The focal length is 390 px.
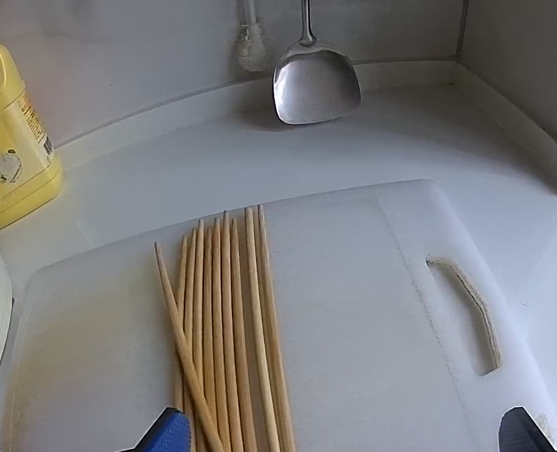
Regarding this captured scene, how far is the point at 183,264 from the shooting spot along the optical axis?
287mm

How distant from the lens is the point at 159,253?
0.962ft

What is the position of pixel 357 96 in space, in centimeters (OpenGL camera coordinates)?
(8.3, 15.0, -41.7)

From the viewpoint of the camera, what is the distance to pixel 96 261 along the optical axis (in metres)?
0.321

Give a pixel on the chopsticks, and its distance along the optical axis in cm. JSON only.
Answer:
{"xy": [234, 377], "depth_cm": 21.6}

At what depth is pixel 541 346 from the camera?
0.209 metres

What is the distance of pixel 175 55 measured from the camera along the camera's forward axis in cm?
43.4

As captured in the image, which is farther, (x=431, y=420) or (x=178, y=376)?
(x=178, y=376)

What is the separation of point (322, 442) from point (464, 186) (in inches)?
10.44

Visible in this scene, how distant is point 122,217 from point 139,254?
0.079 m

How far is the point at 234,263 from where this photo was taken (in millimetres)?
280

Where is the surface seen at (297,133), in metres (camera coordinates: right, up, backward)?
(0.018, 0.105, -0.429)

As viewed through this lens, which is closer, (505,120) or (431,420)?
(431,420)

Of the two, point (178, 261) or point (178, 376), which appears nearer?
point (178, 376)

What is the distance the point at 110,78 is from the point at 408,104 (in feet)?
1.222

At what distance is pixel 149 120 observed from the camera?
1.544 feet

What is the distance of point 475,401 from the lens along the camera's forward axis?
186 millimetres

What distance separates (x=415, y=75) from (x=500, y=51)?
4.98 inches

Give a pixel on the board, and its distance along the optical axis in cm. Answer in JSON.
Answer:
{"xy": [394, 364], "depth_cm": 21.2}
